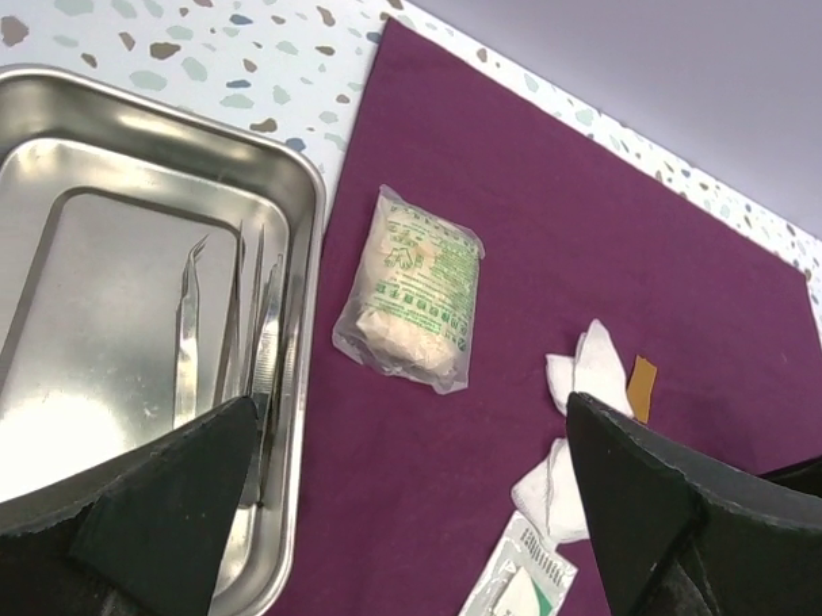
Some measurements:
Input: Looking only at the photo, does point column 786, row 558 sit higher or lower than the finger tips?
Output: Lower.
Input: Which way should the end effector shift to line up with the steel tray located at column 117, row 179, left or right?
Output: Left.
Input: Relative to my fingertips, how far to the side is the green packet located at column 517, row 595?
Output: Right 5.4 cm.
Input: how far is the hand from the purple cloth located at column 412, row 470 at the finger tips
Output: 17.2 cm.
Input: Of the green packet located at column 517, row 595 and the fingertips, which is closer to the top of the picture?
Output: The fingertips.
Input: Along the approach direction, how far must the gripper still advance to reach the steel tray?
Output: 16.5 cm.
